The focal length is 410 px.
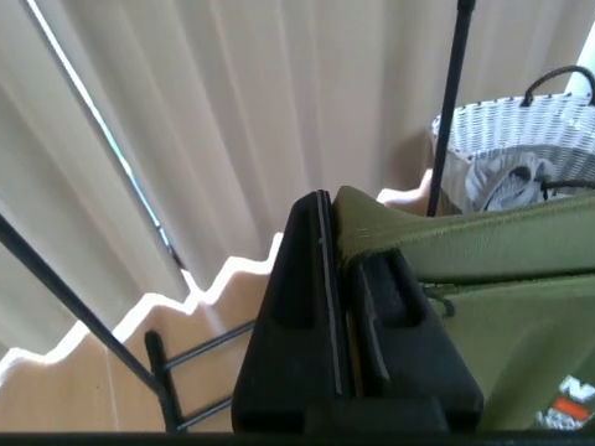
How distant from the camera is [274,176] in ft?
3.410

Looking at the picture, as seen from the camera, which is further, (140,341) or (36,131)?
(140,341)

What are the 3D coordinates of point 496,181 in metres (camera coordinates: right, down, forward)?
(0.335, -0.071, 0.685)

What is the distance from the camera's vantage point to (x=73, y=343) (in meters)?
1.131

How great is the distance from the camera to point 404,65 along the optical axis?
0.958 metres

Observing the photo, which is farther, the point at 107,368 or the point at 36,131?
the point at 107,368

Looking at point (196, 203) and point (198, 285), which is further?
point (198, 285)

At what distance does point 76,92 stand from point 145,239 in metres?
0.387

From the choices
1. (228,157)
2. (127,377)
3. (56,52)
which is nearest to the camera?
(56,52)

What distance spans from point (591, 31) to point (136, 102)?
1299 mm

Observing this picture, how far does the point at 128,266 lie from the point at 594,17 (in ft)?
4.858

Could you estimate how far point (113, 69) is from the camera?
712 millimetres

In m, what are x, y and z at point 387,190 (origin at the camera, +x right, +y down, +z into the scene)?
(0.275, -0.104, 1.260)

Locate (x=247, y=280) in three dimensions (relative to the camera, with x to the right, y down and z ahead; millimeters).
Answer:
(-152, 169, 1210)

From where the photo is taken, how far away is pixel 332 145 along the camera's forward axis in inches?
41.66

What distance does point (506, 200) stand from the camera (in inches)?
27.24

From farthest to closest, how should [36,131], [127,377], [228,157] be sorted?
1. [127,377]
2. [228,157]
3. [36,131]

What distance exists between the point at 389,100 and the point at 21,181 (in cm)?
82.9

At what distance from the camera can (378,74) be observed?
94.4cm

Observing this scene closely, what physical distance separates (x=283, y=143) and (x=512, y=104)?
0.521 metres

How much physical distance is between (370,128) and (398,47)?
0.208m

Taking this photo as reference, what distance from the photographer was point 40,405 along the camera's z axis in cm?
103.3

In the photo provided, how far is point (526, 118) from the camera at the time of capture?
0.918 meters
